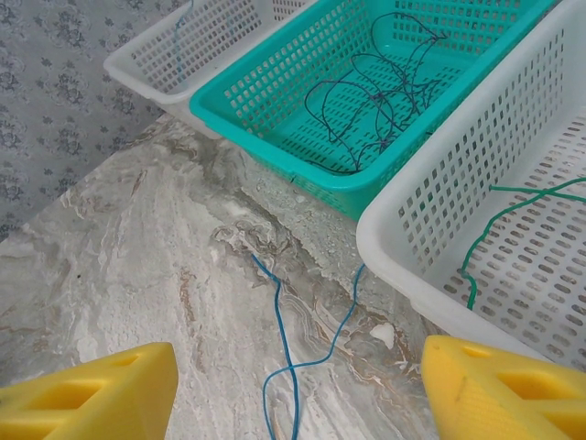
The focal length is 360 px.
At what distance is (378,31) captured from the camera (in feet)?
1.726

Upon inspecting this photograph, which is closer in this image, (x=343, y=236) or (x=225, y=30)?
(x=343, y=236)

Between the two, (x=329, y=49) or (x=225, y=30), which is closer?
(x=329, y=49)

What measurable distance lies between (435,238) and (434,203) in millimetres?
33

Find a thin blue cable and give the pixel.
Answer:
(277, 293)

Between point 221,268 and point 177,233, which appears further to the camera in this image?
point 177,233

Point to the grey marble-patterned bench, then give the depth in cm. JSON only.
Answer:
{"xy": [136, 238], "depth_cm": 44.9}

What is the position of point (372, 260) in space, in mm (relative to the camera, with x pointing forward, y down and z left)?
(220, 25, -48)

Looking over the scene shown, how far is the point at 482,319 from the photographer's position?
0.182 m

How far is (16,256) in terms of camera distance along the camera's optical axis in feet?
1.637

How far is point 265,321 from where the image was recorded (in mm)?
332

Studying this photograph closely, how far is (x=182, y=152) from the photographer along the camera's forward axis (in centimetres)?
53.6

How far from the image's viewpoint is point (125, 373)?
7.3 cm

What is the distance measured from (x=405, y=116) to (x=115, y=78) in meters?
0.408

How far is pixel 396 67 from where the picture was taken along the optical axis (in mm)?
501

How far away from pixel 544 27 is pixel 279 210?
298 mm

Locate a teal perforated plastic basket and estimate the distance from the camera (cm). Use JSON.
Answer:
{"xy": [275, 150], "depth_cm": 30.9}

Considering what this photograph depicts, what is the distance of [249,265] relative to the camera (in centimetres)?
37.5

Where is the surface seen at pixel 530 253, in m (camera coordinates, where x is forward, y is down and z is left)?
(0.292, 0.027, -0.195)

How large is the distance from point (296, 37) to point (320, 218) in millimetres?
244
